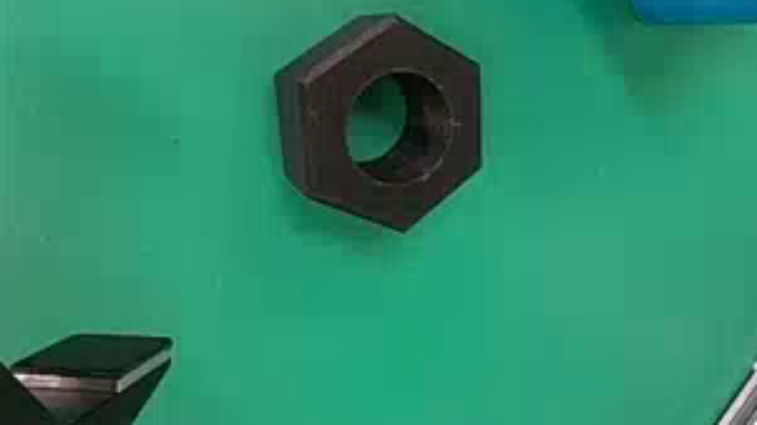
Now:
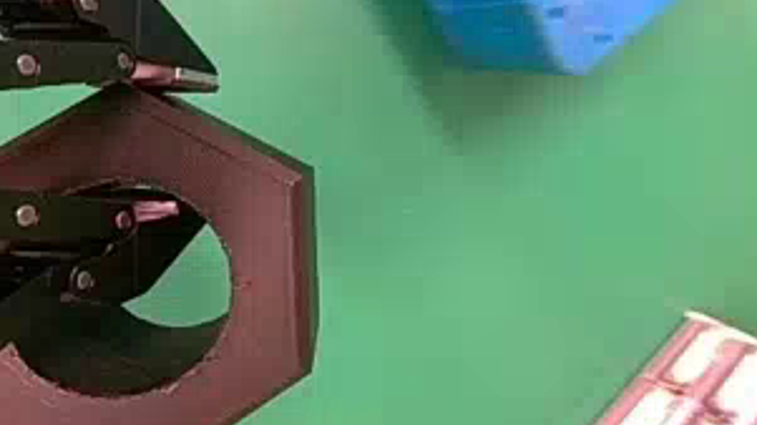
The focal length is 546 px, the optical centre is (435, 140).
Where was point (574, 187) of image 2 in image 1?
[741, 128]
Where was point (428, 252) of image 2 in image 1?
[622, 207]
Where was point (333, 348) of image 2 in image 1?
[549, 305]
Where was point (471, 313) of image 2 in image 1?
[659, 259]
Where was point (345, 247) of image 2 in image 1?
[555, 211]
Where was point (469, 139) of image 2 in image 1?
[651, 94]
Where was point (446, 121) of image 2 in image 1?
[631, 80]
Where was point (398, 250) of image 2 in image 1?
[597, 208]
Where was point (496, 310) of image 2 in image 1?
[680, 254]
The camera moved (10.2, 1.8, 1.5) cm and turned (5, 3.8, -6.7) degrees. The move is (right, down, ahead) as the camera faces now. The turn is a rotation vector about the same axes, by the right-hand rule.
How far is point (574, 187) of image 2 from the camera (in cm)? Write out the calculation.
Match in image 1: (741, 128)
Lens distortion: small
With the camera's turn undone = (741, 128) rotated by (-5, -3.8, 6.7) degrees = (693, 208)
Disparity in x = 693 - 574 = 119 px
Pixels from centre = 693 - 435 = 258 px
Depth = (focal length · move right - pixels from centre · move ahead) / disparity = (546 · 10.2 - 258 · 1.5) / 119 = (5569.2 - 387) / 119 = 5182.2 / 119 = 43.5 cm
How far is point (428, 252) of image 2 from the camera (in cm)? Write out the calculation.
Match in image 1: (622, 207)
Lens distortion: small
With the camera's turn undone = (622, 207) rotated by (-5, -3.8, 6.7) degrees = (573, 273)
Disparity in x = 573 - 428 = 145 px
Pixels from centre = 573 - 435 = 138 px
Depth = (focal length · move right - pixels from centre · move ahead) / disparity = (546 · 10.2 - 138 · 1.5) / 145 = (5569.2 - 207) / 145 = 5362.2 / 145 = 37.0 cm
